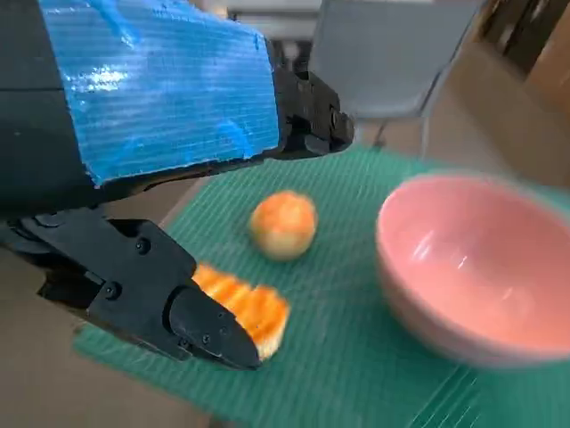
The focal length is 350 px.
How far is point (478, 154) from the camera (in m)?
1.872
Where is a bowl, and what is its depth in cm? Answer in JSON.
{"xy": [472, 267], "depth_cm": 38.6}
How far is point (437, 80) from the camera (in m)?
1.098
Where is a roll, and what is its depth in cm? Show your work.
Location: (283, 223)
Opposite edges: (254, 241), (315, 210)
Size in pixels = sqrt((315 - 254)**2 + (241 - 210)**2) = 68 px
True size ~ 7.7 cm
Depth = focal length * true size / size in pixels = 350 * 7.7 / 68 = 39.6 cm
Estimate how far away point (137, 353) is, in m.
0.312
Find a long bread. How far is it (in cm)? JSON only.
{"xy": [245, 308], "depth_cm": 30.3}
